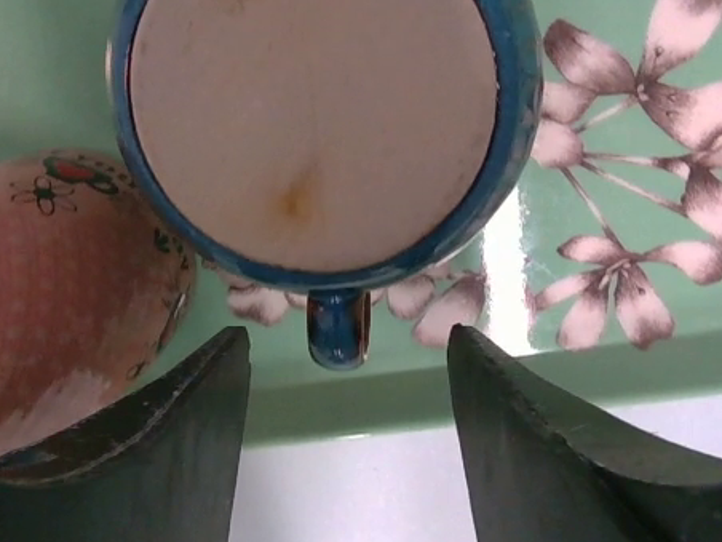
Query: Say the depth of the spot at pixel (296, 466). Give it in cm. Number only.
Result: 21.2
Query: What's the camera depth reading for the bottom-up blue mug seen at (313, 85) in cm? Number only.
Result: 10.4
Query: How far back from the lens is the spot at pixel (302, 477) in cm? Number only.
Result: 21.4
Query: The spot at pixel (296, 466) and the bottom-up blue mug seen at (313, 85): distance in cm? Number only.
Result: 14.6
